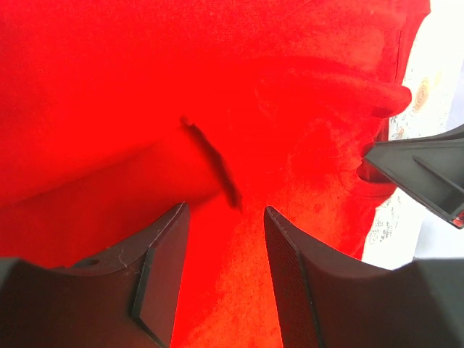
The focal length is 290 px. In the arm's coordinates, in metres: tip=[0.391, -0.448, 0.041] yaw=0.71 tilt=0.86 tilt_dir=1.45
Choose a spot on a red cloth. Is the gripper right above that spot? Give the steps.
Red cloth: at (284, 87)
Spot straight below the gripper: (207, 202)
Error right in the picture ≈ 0.046 m
Error up in the picture ≈ 0.061 m
Picture right, in the arm's axes = (cos(yaw), sin(yaw)) = (cos(0.71), sin(0.71)) = (0.758, 0.652)
Picture up, in the arm's axes = (-sin(yaw), cos(yaw)) = (-0.652, 0.758)
Move = error right × picture right + error up × picture up = 0.046 × (0.758, 0.652) + 0.061 × (-0.652, 0.758) = (-0.005, 0.076) m
Goal = tip + move = (0.391, -0.448) + (-0.005, 0.076) = (0.386, -0.372) m
Length of the move = √((-0.005)² + 0.076²) = 0.076 m
Lined up (within 0.02 m)? 0.076 ≥ 0.02, so no
